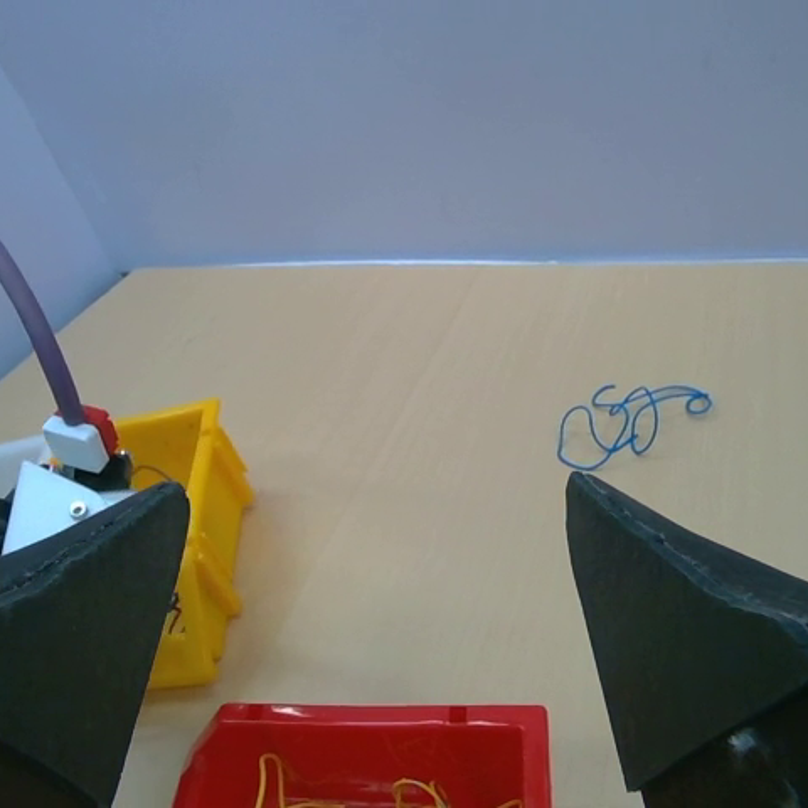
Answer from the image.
Prompt: how much further forward from fingertips to the yellow bin at (179, 445)
(in centimetres)
Response: approx. 20.9 cm

Prompt: Does the red tray at (344, 756) lie closer than 10 cm to the tips of the claw?
Response: no

Prompt: what's the side-to-side gap from the fingers to the yellow bin at (179, 445)
(in centimetres)
Response: left by 15.2 cm

